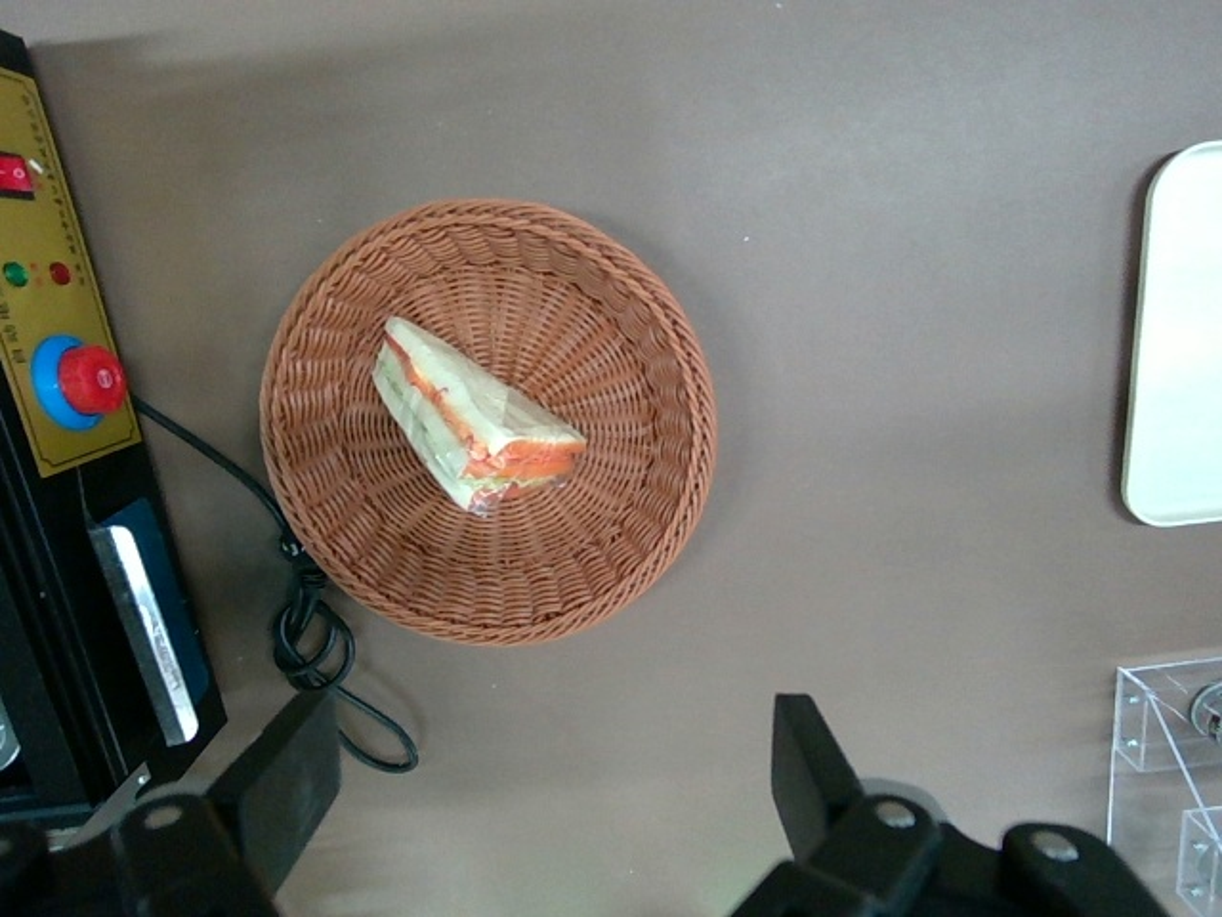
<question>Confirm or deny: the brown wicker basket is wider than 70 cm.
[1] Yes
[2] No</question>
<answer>2</answer>
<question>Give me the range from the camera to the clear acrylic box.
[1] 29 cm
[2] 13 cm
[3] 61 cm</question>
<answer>3</answer>
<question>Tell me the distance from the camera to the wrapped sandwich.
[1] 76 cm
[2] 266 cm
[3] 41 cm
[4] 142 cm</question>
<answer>3</answer>
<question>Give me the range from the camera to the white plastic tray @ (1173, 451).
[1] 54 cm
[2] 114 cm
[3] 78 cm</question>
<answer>1</answer>
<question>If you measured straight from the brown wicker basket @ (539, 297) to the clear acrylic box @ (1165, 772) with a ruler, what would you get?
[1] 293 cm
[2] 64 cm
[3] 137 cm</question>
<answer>2</answer>
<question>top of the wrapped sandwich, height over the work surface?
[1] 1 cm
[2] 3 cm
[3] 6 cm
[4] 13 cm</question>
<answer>4</answer>
